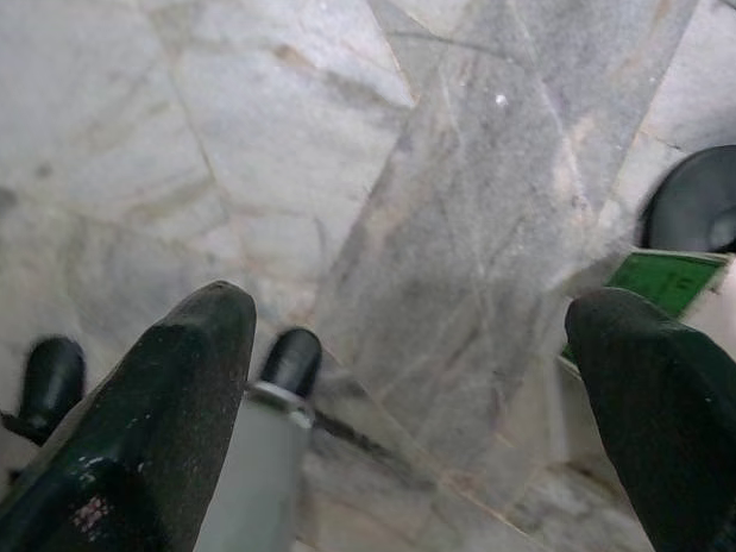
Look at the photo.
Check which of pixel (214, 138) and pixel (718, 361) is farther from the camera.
pixel (214, 138)

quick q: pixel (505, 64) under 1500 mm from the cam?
yes

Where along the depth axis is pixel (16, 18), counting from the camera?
627 mm

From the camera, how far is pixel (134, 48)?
641 mm

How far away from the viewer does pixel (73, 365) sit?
617 mm

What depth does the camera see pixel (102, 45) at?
637 mm

